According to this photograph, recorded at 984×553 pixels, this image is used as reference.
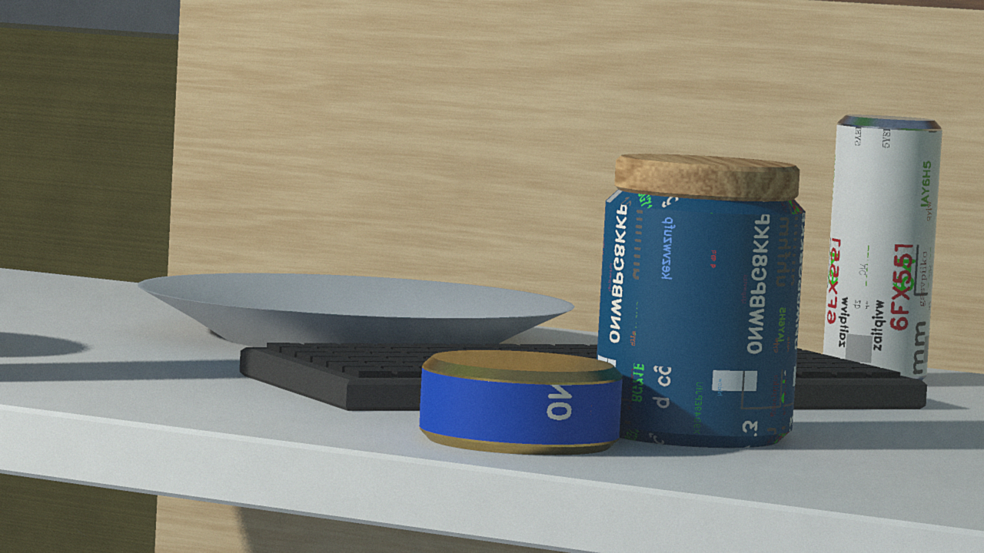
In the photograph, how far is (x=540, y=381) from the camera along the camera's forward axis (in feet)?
5.232

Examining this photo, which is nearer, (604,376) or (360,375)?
(604,376)

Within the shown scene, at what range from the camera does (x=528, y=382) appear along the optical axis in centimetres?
159.4

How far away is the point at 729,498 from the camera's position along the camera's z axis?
1504 mm

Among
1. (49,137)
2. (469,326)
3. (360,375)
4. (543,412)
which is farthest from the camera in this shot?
(49,137)

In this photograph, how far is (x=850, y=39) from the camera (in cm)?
227.4

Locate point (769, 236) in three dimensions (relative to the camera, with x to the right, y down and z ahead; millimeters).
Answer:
(119, -17, 1650)

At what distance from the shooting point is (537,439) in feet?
5.238

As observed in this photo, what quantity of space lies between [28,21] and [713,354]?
286.3 centimetres

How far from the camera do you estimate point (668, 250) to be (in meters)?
1.646

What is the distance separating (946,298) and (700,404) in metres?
0.631

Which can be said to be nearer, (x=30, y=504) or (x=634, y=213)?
(x=634, y=213)

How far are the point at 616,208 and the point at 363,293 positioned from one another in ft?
1.504

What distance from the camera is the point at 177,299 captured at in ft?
6.361

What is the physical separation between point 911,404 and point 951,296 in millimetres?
420

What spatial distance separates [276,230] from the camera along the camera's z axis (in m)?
2.478

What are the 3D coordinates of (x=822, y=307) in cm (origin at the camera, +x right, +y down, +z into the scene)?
(19.7, 1.8, 229.1)
